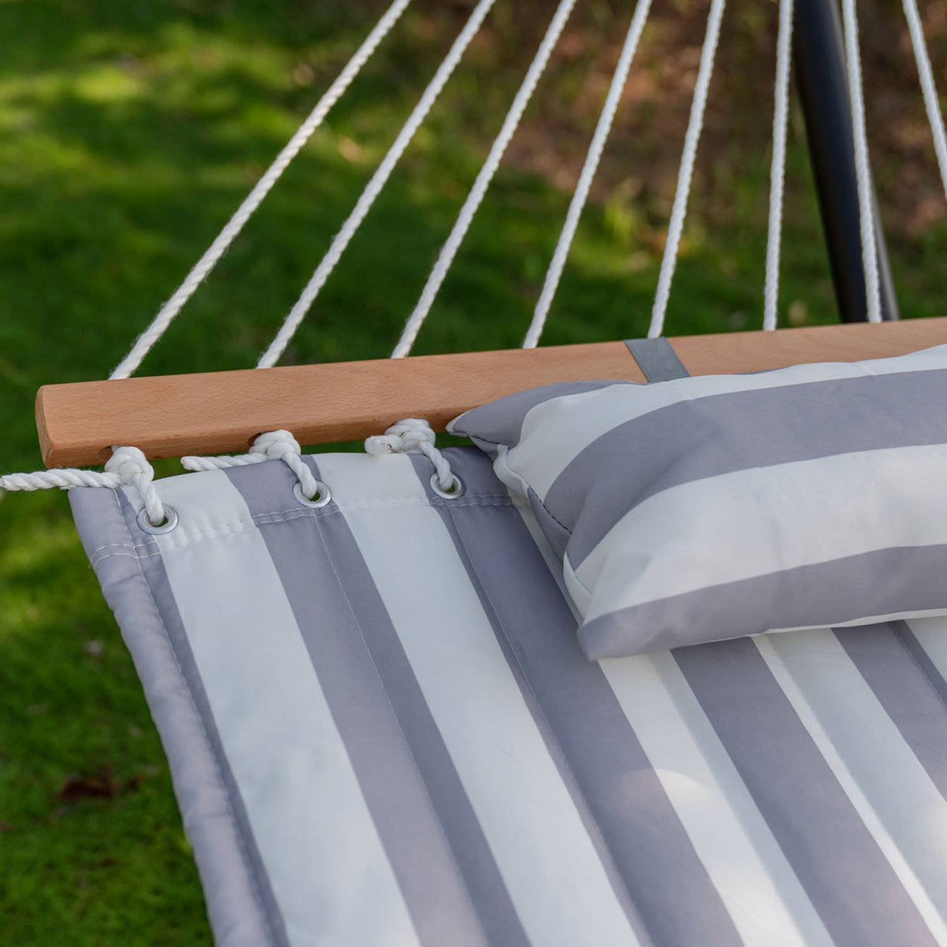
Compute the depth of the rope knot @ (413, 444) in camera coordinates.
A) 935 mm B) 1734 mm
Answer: A)
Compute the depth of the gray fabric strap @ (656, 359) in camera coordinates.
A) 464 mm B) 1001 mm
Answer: B)
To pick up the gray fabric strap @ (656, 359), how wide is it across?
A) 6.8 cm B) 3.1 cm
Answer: B)
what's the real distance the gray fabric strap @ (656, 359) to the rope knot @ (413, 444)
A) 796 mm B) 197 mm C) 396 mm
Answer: B)
